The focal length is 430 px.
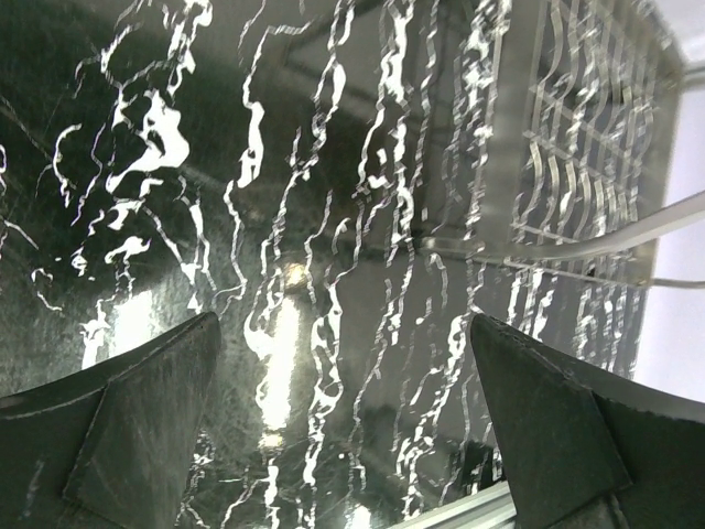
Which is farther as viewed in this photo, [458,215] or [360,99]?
[458,215]

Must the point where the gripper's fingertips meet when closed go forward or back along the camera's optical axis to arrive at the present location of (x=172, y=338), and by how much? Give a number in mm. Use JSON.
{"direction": "back", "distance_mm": 34}

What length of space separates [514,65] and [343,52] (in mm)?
135

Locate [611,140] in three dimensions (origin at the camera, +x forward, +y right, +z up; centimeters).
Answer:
(61.2, 37.1, 18.4)

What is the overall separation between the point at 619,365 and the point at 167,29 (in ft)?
2.691

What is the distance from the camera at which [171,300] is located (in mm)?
249

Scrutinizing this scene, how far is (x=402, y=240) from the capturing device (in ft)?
1.195

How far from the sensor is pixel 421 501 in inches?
16.76

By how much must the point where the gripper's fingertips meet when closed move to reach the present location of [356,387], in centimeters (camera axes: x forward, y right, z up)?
(20.1, 0.4, -7.7)

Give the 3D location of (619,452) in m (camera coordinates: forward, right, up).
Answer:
(0.069, 0.043, -0.030)

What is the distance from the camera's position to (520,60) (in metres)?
0.326

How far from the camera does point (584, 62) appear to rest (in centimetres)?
53.5

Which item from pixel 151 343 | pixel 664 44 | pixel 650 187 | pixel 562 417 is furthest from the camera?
pixel 650 187

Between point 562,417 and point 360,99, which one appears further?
point 360,99

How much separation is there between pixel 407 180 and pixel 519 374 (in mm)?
270

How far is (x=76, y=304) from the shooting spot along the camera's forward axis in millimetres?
218

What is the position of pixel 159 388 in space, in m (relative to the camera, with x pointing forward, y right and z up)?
(0.101, -0.046, -0.028)

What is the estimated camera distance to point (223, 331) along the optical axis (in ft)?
0.891

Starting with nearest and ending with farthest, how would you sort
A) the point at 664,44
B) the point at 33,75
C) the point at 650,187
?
the point at 33,75
the point at 664,44
the point at 650,187

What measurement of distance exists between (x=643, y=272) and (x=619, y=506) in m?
0.609

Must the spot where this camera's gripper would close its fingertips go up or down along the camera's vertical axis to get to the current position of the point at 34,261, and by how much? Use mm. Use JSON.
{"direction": "up", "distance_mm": 23}

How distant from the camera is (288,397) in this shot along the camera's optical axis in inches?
12.17

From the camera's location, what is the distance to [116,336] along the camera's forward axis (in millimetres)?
232

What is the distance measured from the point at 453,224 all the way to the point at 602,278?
0.378 meters

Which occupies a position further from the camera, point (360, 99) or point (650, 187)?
point (650, 187)

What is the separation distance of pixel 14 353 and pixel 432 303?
30.7 centimetres

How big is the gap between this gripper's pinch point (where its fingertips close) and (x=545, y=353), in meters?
0.066
